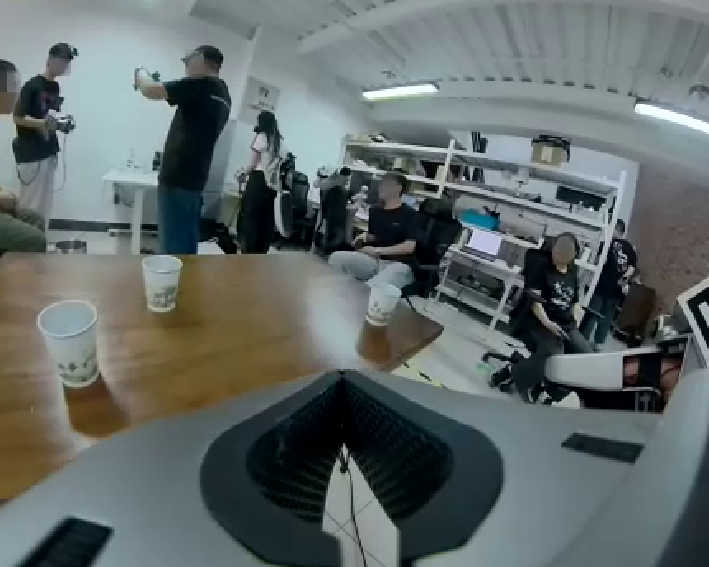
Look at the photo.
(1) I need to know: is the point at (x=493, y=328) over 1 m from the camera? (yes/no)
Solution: Yes.
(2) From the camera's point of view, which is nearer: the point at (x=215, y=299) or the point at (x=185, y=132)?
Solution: The point at (x=215, y=299).
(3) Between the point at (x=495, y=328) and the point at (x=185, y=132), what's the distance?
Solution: 3.29 m.
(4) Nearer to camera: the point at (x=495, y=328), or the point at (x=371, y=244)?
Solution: The point at (x=371, y=244).
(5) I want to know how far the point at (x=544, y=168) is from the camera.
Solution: 2.12 m.
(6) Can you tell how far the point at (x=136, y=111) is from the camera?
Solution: 1.70 m.
